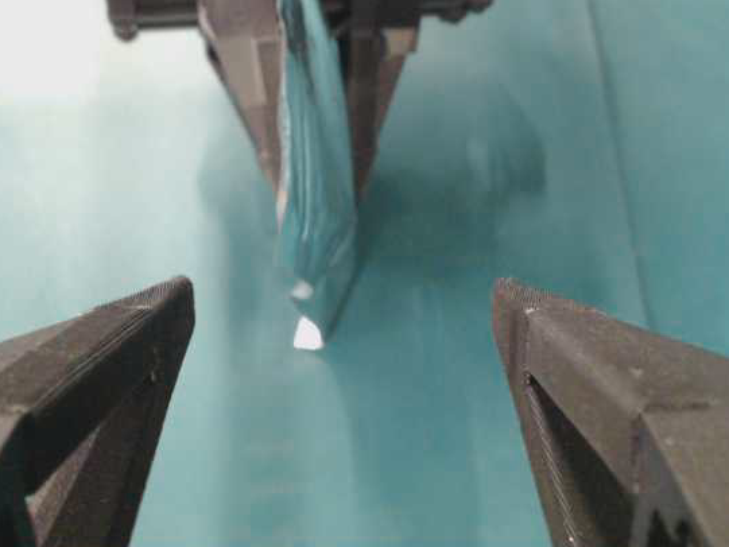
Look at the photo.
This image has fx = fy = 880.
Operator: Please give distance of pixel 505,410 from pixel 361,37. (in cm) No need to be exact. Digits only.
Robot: 17
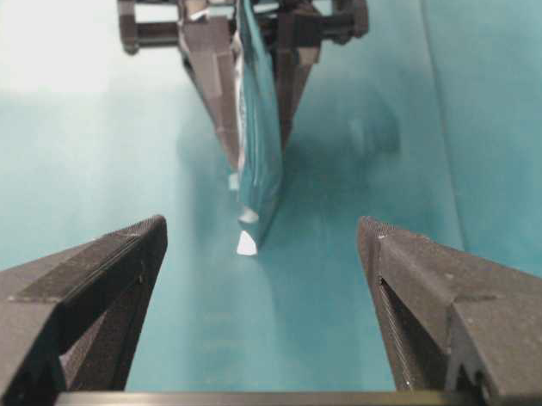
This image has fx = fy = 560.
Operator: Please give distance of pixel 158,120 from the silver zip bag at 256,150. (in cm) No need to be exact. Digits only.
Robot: 22
